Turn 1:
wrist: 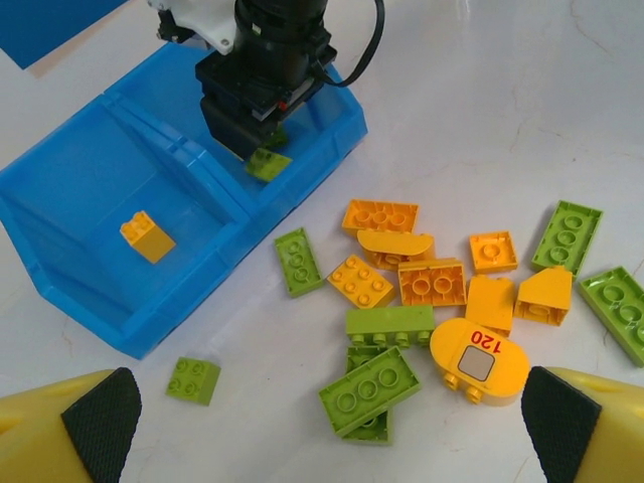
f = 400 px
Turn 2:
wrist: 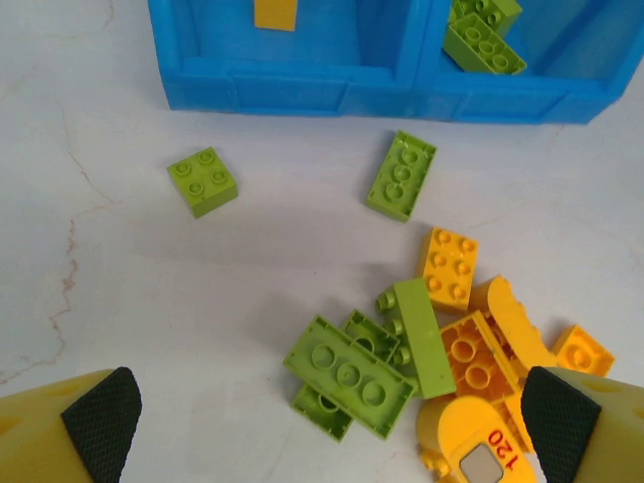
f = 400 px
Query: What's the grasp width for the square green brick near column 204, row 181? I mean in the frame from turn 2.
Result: 32 mm
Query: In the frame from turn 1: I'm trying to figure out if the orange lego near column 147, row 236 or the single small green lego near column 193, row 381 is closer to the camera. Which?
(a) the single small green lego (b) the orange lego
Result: a
